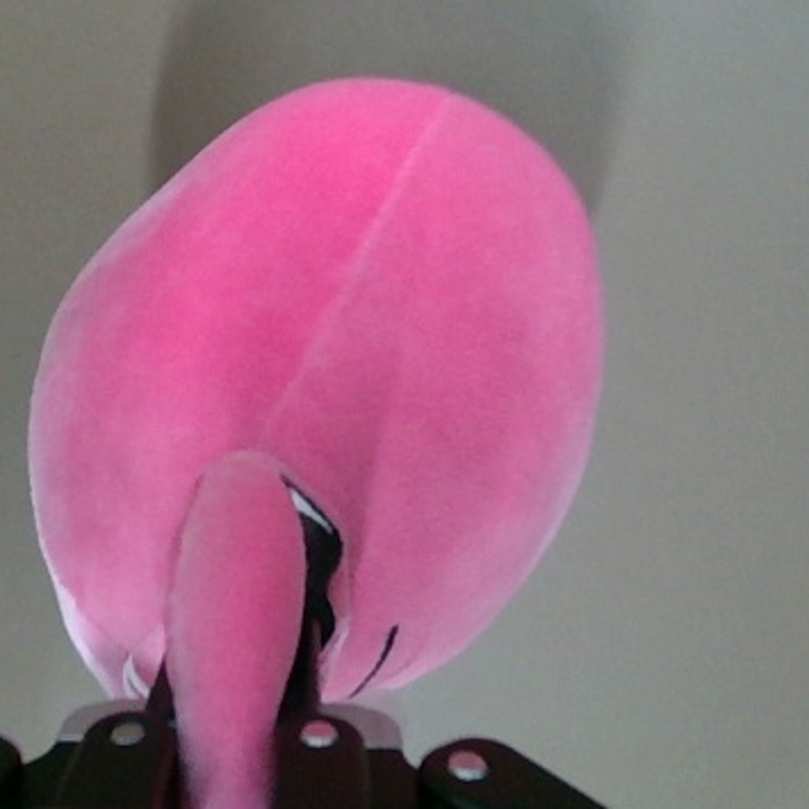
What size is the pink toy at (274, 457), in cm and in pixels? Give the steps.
Actual span ≈ 15.6 cm
Endpoints: (89, 666), (543, 155)
Apparent span = √((543 - 89)² + (666 - 155)²) = 684 px
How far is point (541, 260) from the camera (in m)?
0.199
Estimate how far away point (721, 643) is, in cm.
34.9
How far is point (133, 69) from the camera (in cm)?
30.5
